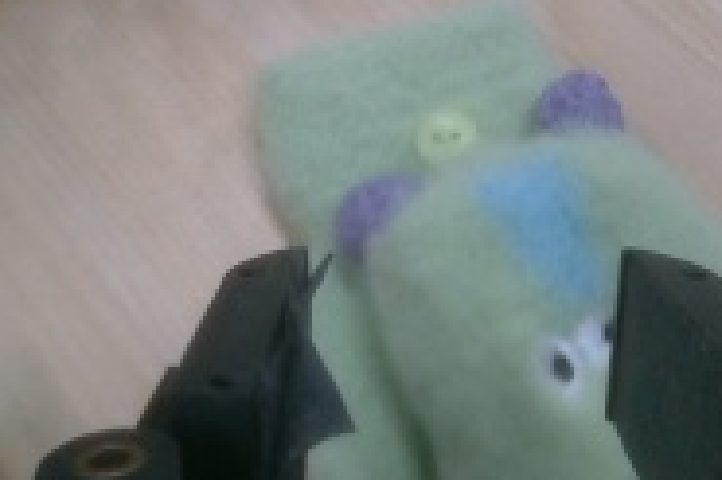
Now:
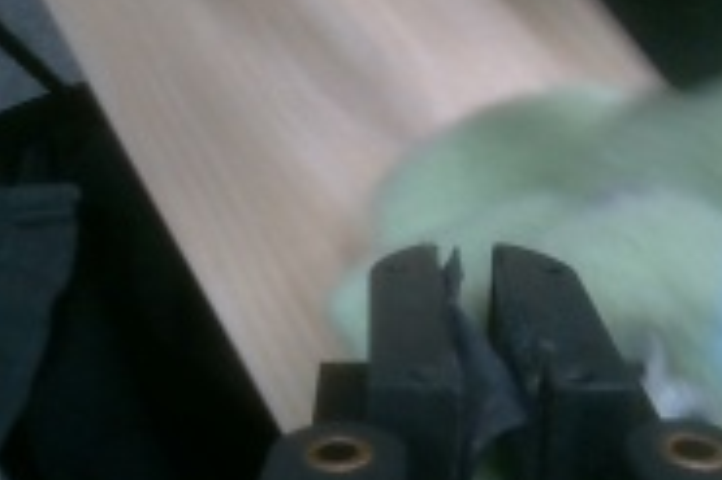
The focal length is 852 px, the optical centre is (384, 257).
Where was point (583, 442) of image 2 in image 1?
on the gripper
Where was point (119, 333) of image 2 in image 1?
out of view
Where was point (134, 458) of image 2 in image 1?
out of view
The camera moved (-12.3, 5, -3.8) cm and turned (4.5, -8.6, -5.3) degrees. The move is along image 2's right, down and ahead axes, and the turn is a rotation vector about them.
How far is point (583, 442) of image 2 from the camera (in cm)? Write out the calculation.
Same point in image 1: it moves with the camera, so can't triangulate
Estimated depth: about 7.4 cm
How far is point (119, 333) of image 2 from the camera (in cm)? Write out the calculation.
Same point in image 1: out of view, so can't triangulate
Estimated depth: about 26.6 cm
